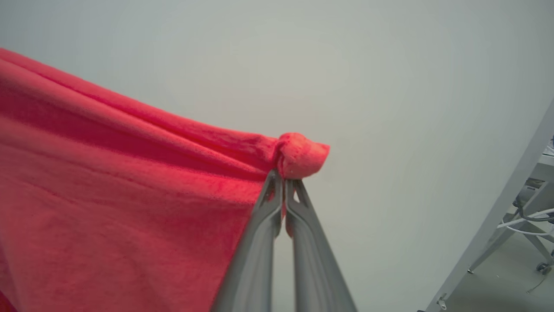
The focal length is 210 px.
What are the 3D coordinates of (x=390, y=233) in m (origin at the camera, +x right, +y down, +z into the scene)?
(0.227, 0.157, 0.416)

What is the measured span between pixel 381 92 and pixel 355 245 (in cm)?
30.6

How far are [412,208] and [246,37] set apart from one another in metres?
0.423

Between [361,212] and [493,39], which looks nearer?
[493,39]

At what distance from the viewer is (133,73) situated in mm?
395

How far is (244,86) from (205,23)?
0.385 feet

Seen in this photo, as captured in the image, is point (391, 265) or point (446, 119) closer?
point (446, 119)

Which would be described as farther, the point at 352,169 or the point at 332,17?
the point at 352,169

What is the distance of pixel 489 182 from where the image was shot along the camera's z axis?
355 millimetres

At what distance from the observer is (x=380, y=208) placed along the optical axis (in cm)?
40.1

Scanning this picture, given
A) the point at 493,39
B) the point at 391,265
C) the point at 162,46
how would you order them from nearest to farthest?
the point at 493,39, the point at 162,46, the point at 391,265

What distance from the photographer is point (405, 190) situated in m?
0.382

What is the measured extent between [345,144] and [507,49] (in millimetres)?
265

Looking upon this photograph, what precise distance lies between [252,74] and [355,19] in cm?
17.9

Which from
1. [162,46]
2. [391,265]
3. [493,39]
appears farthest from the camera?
[391,265]

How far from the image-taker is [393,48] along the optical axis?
0.315 m

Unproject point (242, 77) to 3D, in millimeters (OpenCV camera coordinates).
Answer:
(-58, -133, 367)

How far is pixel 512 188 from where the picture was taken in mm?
353

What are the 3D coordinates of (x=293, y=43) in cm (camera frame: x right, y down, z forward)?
(2.7, -17.7, 33.7)

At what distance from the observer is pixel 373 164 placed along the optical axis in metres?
0.376

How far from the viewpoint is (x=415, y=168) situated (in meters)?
0.366

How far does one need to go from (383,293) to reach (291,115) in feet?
1.483

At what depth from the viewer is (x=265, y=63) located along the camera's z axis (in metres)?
0.353
